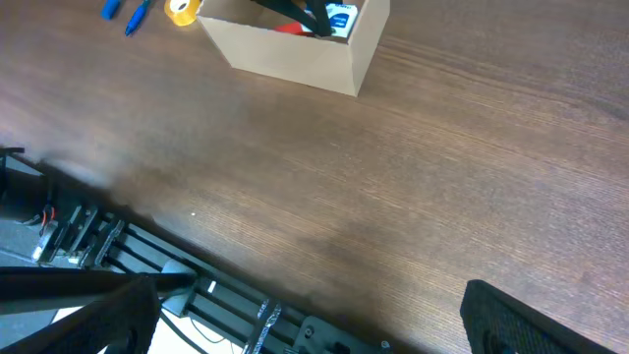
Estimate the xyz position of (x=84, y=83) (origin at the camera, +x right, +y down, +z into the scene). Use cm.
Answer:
(-37.4, -15.2, 51.9)

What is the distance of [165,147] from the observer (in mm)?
448

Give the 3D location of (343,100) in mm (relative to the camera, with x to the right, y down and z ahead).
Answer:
(41, -96, 411)

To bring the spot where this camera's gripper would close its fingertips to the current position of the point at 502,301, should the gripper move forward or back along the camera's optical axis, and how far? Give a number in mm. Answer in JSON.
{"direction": "back", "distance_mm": 18}

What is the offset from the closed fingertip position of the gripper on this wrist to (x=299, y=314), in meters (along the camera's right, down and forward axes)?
(-0.013, 0.109, 0.237)

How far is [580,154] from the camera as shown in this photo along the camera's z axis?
33.3cm

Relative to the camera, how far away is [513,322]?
72mm

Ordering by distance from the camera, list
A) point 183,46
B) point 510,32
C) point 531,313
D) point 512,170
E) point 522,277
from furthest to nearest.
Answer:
1. point 183,46
2. point 510,32
3. point 512,170
4. point 522,277
5. point 531,313

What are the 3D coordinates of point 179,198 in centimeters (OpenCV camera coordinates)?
(-17.5, 2.9, 42.0)

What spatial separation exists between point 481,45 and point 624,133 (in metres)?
0.18

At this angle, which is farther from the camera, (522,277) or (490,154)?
(490,154)

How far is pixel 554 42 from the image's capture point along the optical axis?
1.227 ft

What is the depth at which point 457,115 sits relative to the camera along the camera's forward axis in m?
0.37

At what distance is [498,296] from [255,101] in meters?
0.40

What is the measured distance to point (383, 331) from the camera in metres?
0.33

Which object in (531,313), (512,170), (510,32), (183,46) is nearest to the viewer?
(531,313)

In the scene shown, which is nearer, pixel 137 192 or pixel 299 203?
pixel 299 203

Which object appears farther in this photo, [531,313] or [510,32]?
[510,32]

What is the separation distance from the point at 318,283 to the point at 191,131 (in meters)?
0.27

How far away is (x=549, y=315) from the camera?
0.978ft

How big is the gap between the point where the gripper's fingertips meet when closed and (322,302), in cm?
27.1

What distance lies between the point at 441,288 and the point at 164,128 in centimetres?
41.3

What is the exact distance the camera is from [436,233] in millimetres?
341

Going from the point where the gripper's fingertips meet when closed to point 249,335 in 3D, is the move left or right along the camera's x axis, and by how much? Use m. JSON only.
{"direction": "left", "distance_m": 0.066}

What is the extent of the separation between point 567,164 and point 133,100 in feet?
1.88

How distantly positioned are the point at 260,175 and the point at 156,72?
0.25 m

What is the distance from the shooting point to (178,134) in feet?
1.48
